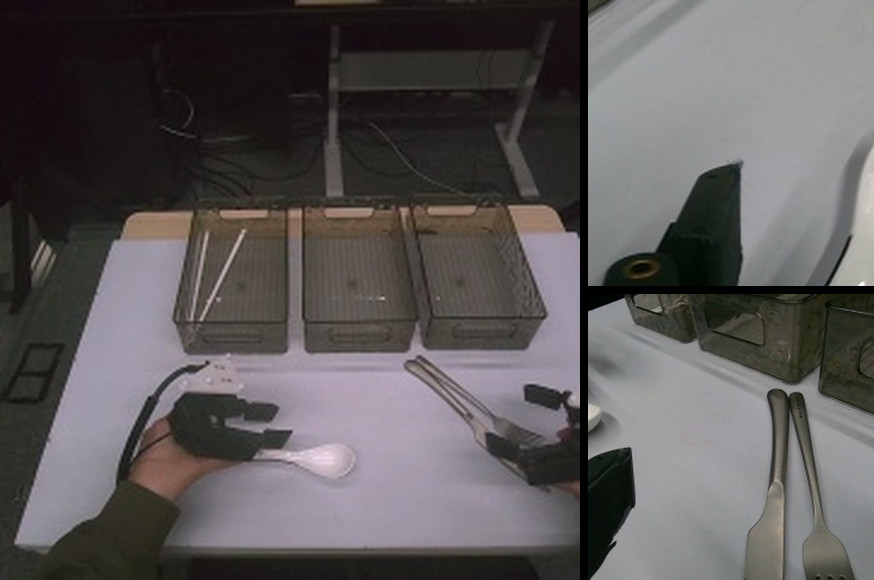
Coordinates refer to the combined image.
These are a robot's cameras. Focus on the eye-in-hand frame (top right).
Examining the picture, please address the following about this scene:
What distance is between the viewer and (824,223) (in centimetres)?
15.9

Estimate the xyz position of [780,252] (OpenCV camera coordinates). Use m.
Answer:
(0.018, 0.040, 0.149)

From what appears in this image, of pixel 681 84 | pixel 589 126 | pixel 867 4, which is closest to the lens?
pixel 589 126

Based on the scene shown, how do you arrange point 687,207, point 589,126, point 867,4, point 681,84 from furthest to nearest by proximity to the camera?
point 867,4 → point 681,84 → point 589,126 → point 687,207

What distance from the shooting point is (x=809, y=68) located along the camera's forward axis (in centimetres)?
21.1

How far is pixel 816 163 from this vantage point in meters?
0.176

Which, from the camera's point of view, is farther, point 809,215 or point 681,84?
point 681,84

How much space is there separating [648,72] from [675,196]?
0.213 feet

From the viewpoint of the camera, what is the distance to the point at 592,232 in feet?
0.480

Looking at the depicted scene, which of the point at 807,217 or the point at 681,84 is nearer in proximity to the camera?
the point at 807,217

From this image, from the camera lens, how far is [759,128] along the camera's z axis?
18.3 centimetres

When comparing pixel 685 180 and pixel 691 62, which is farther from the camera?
pixel 691 62

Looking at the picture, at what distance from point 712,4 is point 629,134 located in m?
0.096

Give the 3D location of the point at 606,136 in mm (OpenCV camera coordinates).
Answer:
(-48, -2, 171)

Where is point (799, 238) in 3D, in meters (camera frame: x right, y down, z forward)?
(0.026, 0.036, 0.153)

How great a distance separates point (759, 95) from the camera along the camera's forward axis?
196 mm

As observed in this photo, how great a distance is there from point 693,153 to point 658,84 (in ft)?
0.131

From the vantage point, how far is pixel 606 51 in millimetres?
199

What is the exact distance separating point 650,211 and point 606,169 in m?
0.025

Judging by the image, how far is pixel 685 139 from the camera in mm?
175

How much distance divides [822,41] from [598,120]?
0.122 metres

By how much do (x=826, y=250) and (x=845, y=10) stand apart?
155 mm

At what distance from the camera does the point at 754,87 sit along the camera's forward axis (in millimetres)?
198
